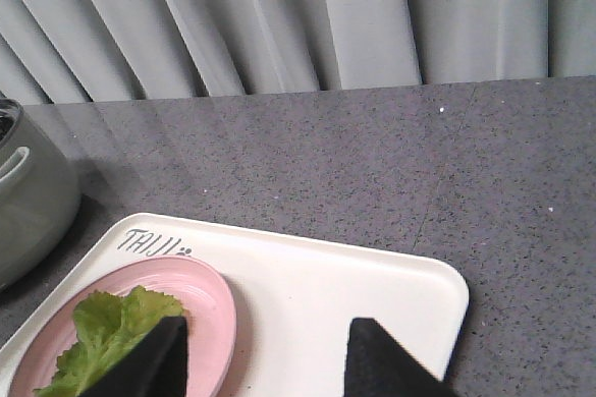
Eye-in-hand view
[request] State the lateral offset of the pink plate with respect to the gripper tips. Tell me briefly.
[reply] About 7.7 centimeters to the left, I think.
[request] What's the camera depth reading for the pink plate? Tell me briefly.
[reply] 45.3 centimeters or so.
